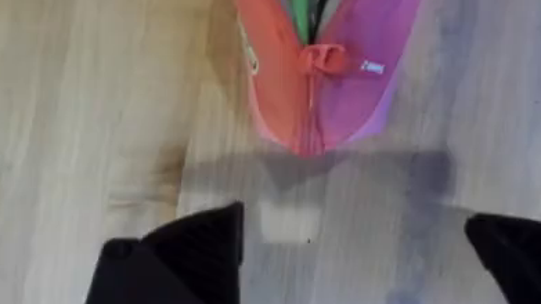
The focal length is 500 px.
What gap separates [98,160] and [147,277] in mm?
194

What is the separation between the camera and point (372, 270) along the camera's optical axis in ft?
0.99

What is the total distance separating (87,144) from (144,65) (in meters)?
0.06

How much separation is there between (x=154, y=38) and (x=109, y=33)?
0.03 meters

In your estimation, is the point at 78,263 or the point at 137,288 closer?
the point at 137,288

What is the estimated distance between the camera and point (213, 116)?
320 millimetres

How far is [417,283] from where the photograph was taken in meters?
0.30

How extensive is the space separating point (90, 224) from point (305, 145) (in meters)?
0.15

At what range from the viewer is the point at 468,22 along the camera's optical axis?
316 mm

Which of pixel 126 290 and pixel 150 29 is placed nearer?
pixel 126 290

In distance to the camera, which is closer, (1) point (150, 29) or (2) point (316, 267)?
(2) point (316, 267)

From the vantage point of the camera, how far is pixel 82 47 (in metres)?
0.33

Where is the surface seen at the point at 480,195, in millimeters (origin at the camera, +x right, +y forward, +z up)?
(124, 303, -26)

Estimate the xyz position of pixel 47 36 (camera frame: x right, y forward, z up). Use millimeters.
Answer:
(-148, 333, 76)

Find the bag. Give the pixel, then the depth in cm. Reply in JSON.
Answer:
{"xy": [328, 65], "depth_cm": 22.6}

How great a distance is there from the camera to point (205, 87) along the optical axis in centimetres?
32.2

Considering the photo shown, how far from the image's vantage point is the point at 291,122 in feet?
0.87

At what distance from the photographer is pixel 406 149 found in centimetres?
30.9
